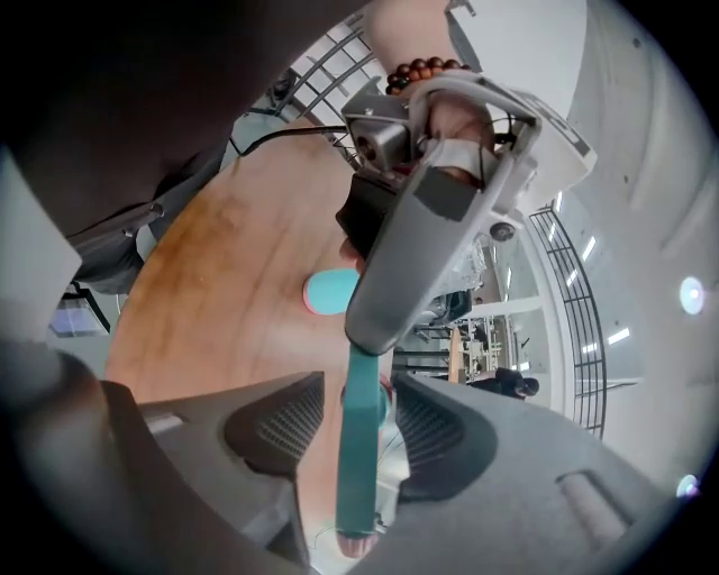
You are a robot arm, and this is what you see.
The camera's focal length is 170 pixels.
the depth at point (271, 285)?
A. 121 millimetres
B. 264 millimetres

B.

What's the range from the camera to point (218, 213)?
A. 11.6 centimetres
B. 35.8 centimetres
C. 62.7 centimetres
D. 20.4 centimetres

D.

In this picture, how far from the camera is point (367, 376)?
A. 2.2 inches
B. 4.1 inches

B.

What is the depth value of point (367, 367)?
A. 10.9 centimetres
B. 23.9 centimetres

A.

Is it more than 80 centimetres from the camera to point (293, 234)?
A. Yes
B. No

B.

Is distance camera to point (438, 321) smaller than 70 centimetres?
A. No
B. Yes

A.

